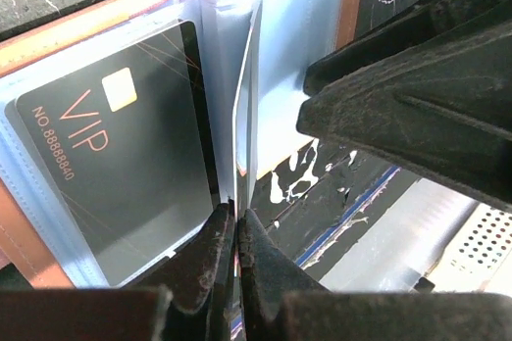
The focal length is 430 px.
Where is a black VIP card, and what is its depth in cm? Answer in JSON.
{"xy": [115, 119], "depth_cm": 12.0}
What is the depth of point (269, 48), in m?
0.15
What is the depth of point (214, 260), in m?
0.09
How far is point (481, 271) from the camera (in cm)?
69.1
